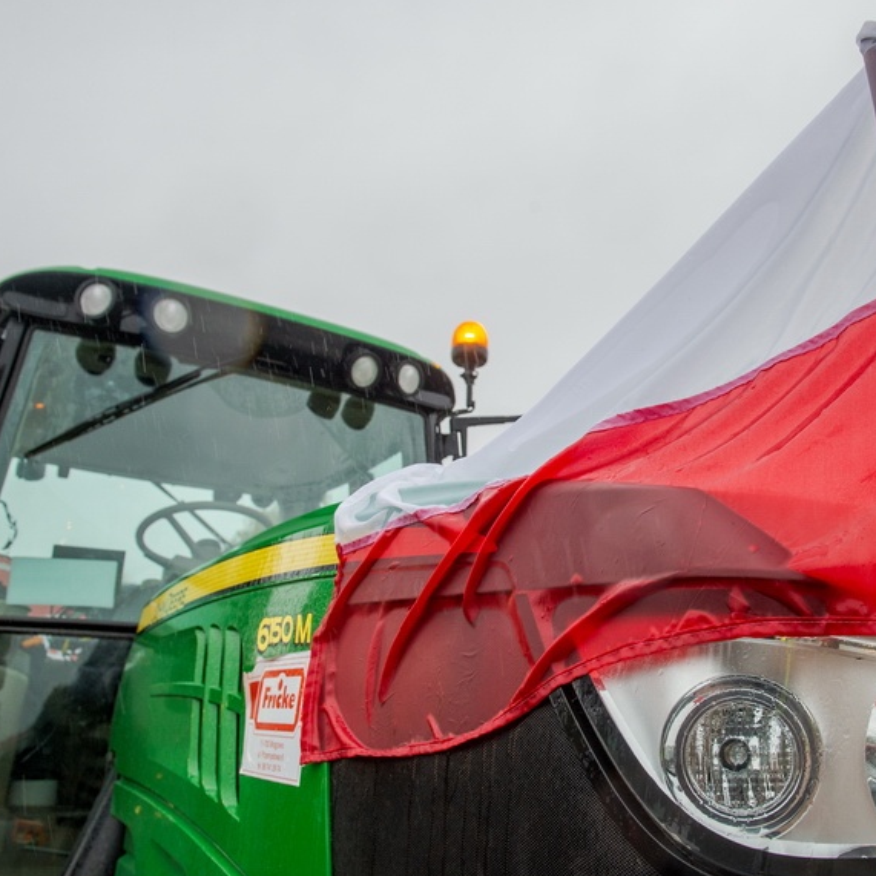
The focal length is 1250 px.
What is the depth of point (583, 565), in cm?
161.2
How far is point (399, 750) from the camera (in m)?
1.771
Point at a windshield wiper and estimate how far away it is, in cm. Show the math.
Pixel: (126, 408)
Edge pixels: (20, 456), (224, 370)
Apparent span = √((224 - 20)² + (456 - 370)²) = 221 px
Actual span ≈ 59.0 cm
Depth = focal length × actual span / apparent span = 1250 × 59.0 / 221 = 333.7 cm
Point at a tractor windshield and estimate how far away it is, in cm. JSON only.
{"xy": [154, 473], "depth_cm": 335.6}
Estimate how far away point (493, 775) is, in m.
1.634
